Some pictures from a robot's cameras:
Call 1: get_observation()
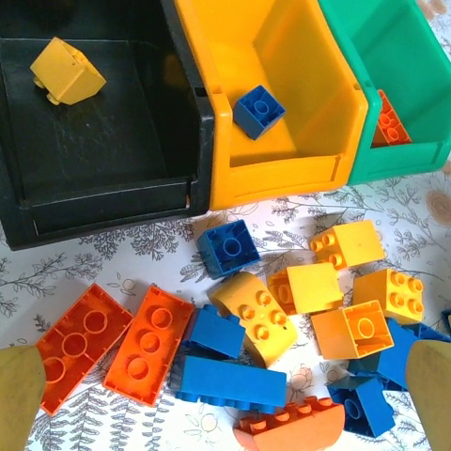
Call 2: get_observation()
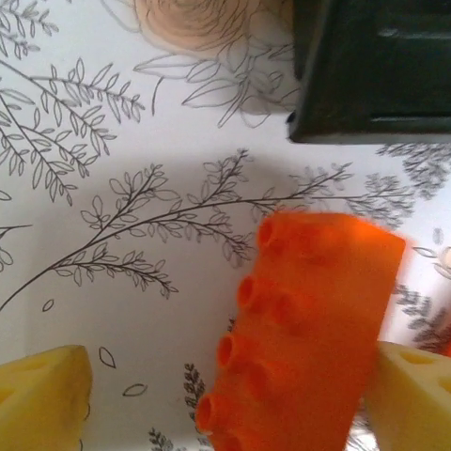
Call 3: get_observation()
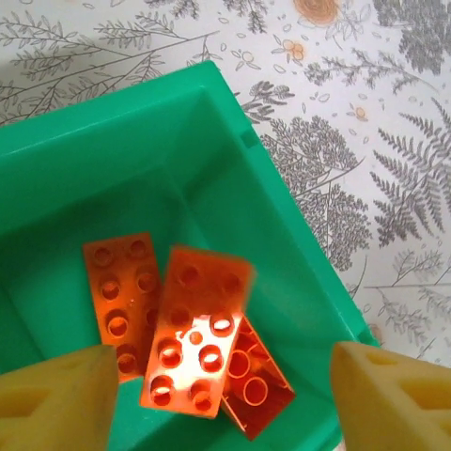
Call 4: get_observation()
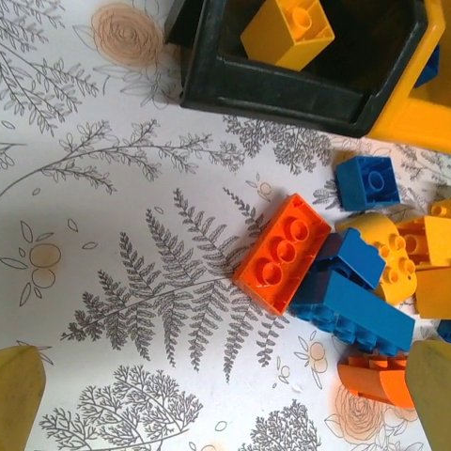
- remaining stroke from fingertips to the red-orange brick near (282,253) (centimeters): 11.0
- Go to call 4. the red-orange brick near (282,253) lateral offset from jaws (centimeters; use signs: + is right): 3.4
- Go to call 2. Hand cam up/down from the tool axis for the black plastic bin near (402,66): up
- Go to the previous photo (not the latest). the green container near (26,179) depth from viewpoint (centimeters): 13.0
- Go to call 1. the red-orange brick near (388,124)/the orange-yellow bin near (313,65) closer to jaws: orange-yellow bin
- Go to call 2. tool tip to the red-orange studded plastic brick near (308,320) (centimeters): 2.8
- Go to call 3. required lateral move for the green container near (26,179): left
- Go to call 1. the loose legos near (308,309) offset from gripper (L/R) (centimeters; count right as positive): 5.8
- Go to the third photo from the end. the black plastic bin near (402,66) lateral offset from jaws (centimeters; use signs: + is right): 3.5
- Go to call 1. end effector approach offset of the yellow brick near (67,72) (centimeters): 19.7
